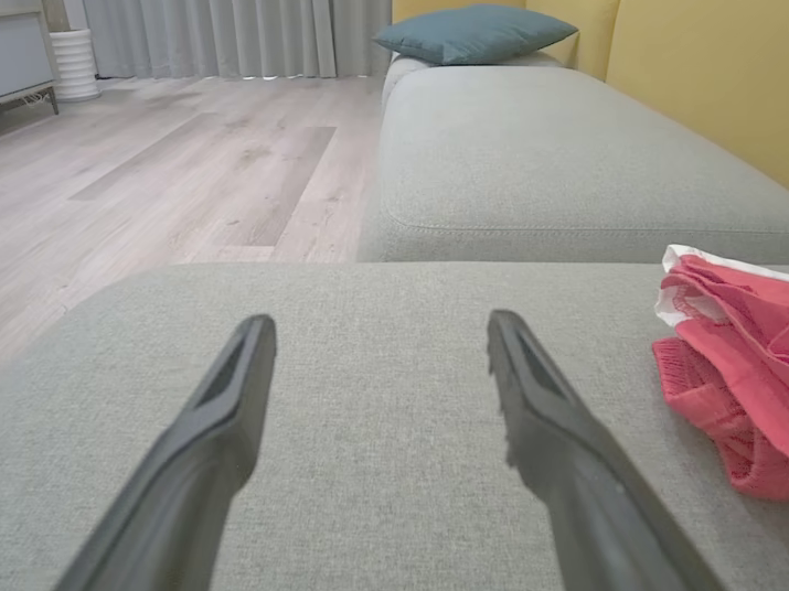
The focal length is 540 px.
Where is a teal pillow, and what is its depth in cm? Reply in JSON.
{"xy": [479, 34], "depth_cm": 158.3}
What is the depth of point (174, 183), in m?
1.773
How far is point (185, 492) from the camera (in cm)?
6.7
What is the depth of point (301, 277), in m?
0.450
